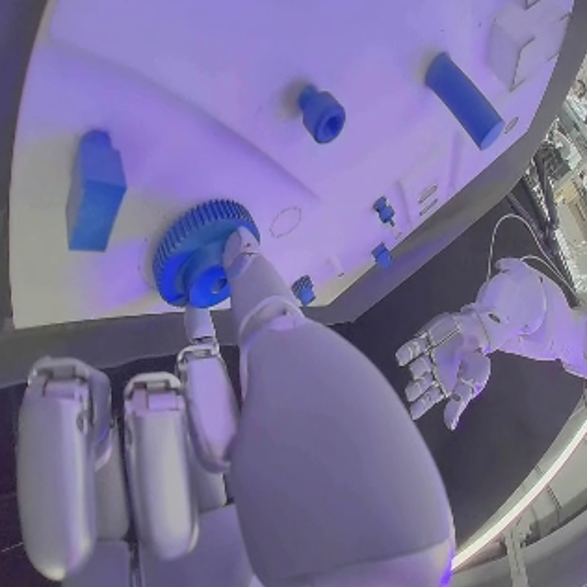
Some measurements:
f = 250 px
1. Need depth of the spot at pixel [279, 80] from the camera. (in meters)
0.078
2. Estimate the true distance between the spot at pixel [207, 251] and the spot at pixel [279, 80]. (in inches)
2.8
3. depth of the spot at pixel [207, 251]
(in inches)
4.7
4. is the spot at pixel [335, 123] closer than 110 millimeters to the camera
yes
